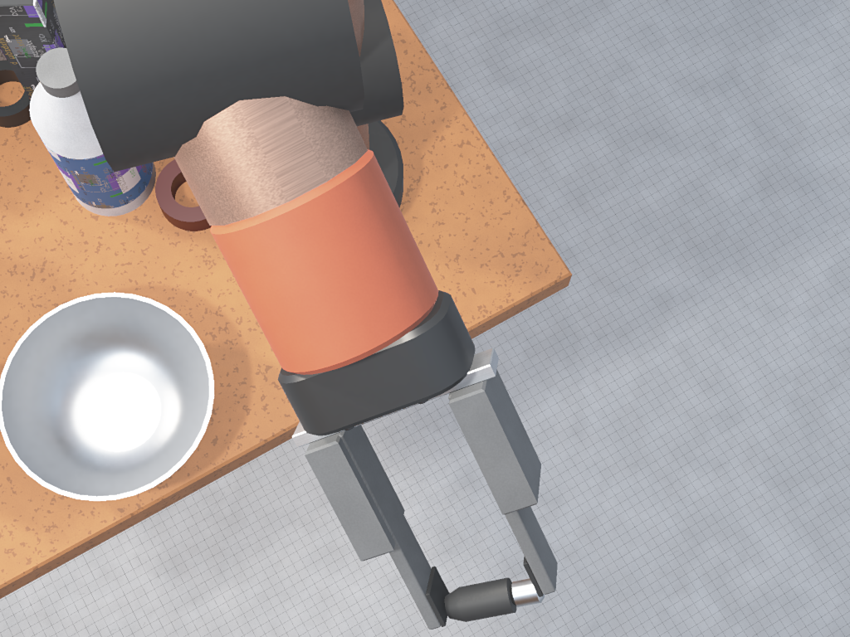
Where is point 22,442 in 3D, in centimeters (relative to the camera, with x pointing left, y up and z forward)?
(28.1, -8.7, 93.1)

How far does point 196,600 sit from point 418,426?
0.396m

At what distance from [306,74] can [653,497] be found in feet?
4.939

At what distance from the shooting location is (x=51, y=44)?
0.924 metres

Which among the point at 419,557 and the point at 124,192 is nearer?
the point at 419,557

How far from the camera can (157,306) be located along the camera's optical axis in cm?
94.6

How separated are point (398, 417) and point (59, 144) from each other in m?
1.080

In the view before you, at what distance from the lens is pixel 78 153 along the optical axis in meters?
0.918

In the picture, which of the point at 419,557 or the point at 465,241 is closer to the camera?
the point at 419,557

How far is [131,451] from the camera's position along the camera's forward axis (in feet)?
3.157

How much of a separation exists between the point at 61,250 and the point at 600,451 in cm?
108.2

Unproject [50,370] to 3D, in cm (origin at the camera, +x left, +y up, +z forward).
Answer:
(27.2, -3.8, 96.5)

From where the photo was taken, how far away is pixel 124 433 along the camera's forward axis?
3.171 feet

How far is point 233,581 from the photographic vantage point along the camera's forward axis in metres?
1.858

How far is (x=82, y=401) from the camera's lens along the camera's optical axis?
3.194 feet

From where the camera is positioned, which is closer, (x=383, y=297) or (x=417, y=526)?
(x=383, y=297)

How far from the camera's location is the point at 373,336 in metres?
0.519
